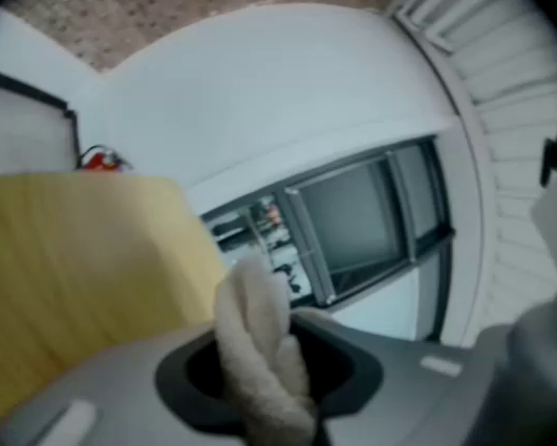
Is the spot at column 235, row 145 or the spot at column 326, row 225 the nearer one?
Answer: the spot at column 235, row 145
how much behind the spot at column 236, row 114 is the spot at column 280, row 184
(Unit: meters)
Answer: 0.306 metres
what is distance of the spot at column 138, row 121 to the camera
(Unit: meters)
Answer: 0.584 metres
0.12 metres — is the spot at column 146, row 232 closer than that to the camera?
Answer: no
The spot at column 342, row 104 — depth? (Unit: meters)
Answer: 0.676 metres
How far are the spot at column 235, row 145 and the spot at column 326, row 225 from each other? (Unit: meters)
Answer: 0.884 metres
